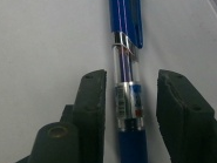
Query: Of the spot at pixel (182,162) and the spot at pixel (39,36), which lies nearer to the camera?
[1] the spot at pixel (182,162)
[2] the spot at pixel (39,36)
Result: 1
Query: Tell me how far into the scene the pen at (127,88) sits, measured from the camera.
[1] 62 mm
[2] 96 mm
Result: 2
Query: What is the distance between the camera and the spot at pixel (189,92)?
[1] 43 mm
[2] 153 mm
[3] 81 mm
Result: 3
